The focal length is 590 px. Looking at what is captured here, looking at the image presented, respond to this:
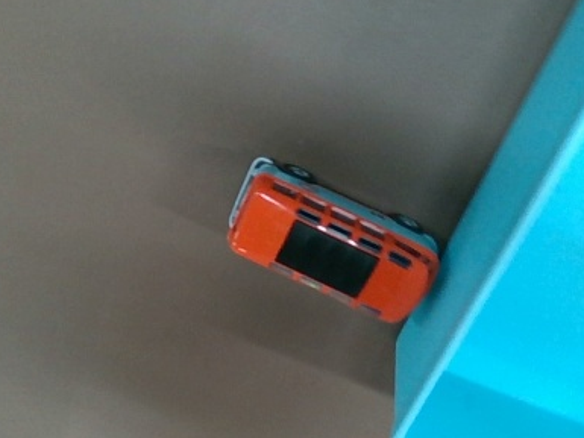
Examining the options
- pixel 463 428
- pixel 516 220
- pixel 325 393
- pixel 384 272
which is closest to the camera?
pixel 516 220

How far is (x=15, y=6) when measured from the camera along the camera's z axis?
33.5 cm

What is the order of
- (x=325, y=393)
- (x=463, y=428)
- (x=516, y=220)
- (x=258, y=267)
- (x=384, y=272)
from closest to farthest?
(x=516, y=220)
(x=384, y=272)
(x=463, y=428)
(x=258, y=267)
(x=325, y=393)

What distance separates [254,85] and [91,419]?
0.897 feet

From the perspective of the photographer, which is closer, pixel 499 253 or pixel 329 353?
pixel 499 253

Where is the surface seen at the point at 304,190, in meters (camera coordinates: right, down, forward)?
(0.006, -0.015, 0.327)

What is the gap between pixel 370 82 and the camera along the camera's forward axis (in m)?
0.337

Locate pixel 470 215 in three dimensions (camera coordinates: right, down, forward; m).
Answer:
(0.101, -0.001, 0.339)

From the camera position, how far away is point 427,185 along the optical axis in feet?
1.161

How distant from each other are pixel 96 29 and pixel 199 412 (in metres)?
0.266

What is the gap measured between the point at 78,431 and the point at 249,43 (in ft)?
1.017

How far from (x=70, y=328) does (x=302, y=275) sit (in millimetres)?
186

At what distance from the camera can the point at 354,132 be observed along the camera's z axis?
34.7 cm

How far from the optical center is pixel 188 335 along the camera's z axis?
0.395 m

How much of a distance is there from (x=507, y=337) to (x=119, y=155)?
271 millimetres

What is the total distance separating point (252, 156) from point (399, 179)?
0.088m

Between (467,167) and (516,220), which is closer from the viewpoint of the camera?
(516,220)

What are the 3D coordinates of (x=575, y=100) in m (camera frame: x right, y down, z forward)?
(0.119, -0.050, 0.257)

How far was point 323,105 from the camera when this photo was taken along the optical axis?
34.3 centimetres

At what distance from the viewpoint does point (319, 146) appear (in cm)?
35.1

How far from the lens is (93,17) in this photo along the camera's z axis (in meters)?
0.334

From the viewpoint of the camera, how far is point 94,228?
37.5 centimetres

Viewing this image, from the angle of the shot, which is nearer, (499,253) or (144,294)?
(499,253)
